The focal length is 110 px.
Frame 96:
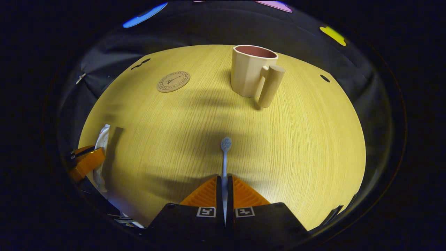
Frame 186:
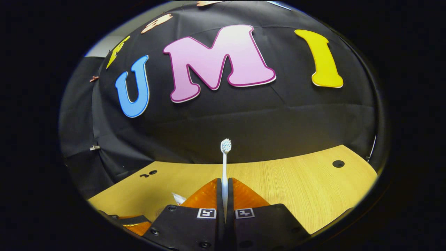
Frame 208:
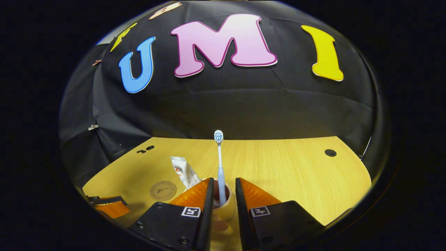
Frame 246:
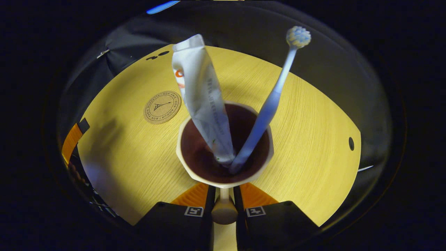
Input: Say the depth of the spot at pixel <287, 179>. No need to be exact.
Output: 16cm
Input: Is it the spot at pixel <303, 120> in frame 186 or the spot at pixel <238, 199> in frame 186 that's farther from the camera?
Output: the spot at pixel <303, 120> in frame 186
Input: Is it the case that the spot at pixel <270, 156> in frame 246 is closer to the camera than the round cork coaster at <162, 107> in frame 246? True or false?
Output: true
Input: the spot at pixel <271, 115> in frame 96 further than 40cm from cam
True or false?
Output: false
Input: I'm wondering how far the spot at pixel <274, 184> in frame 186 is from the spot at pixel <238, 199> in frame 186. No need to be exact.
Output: 26cm
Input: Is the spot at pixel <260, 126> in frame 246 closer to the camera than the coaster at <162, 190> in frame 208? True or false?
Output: true
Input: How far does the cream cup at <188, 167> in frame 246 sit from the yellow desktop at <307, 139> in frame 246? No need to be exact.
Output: 24cm
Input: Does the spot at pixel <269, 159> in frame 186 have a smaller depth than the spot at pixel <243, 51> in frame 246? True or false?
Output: false
